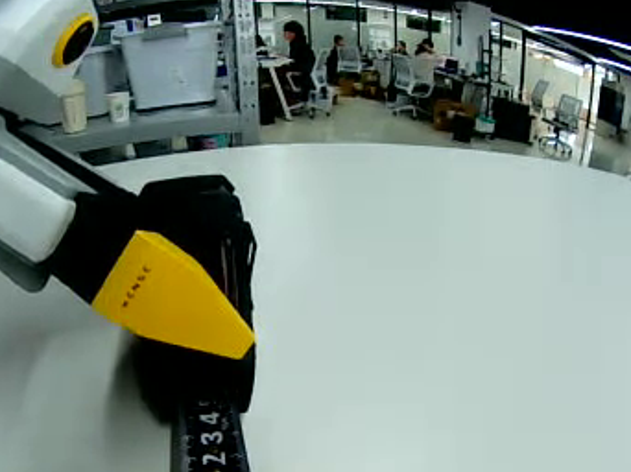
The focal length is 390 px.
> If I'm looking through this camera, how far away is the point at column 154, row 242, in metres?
0.105m.
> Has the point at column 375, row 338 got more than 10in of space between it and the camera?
Nope.
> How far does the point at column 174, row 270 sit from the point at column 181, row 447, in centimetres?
6.0cm.
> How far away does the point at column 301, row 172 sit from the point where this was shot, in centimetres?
43.6cm.
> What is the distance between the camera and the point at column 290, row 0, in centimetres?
554.8cm.
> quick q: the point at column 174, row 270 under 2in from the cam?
Nope.
